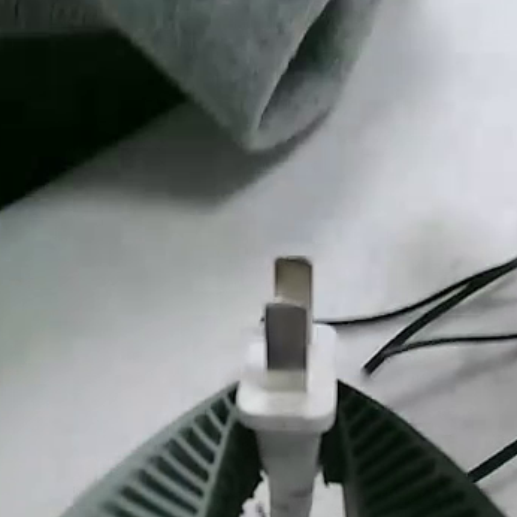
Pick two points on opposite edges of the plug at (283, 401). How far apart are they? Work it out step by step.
Actual size ≈ 1.7 cm
Edges: (237, 390), (334, 414)
Size in the image = sqrt((334 - 237)^2 + (414 - 390)^2) = 100 px
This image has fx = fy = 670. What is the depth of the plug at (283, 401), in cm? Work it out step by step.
Depth = focal length * actual size / size in the image = 670 * 1.7 / 100 = 11.4 cm
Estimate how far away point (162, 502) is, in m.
0.092
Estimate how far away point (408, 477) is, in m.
0.099
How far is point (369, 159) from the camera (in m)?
0.341
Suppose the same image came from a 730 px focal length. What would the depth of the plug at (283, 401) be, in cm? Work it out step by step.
Depth = focal length * actual size / size in the image = 730 * 1.7 / 100 = 12.4 cm
